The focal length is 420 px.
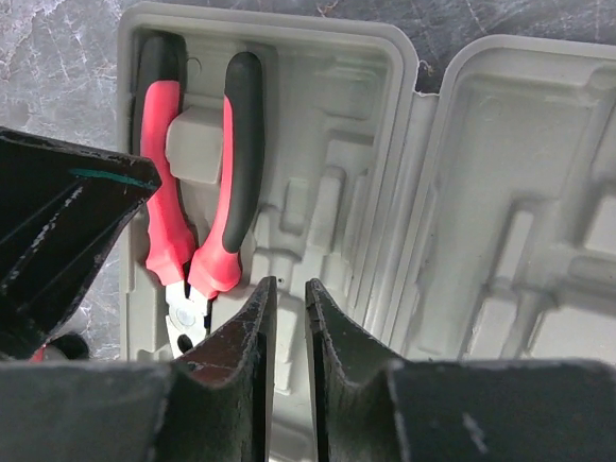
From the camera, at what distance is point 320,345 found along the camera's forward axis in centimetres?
9.1

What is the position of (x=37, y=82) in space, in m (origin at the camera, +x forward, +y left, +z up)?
(0.218, 0.145, 0.080)

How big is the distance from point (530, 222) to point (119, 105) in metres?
0.173

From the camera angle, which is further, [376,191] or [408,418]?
[376,191]

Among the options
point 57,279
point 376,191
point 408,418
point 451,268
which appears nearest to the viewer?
point 408,418

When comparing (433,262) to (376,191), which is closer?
(376,191)

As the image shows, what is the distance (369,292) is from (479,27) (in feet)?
0.342

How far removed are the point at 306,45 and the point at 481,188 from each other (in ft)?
0.283

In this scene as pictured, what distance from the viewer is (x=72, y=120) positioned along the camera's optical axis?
217mm

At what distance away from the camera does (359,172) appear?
161mm

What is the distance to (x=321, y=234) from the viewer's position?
0.554 feet

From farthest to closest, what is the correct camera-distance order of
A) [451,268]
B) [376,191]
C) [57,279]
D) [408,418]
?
[451,268], [376,191], [57,279], [408,418]

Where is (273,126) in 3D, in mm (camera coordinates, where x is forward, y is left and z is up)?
(178, 15, 44)

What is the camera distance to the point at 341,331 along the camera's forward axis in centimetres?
9.5

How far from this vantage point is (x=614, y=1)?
0.136 meters

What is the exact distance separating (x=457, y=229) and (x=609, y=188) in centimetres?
5.2

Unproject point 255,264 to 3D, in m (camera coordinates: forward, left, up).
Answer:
(0.188, 0.024, -0.015)

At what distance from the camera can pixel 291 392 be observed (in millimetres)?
210

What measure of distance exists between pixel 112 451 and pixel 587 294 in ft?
0.566

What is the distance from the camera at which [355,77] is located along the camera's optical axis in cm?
16.2

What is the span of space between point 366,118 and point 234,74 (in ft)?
0.177

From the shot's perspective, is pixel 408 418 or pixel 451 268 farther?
pixel 451 268

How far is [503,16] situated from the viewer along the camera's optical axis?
0.478ft
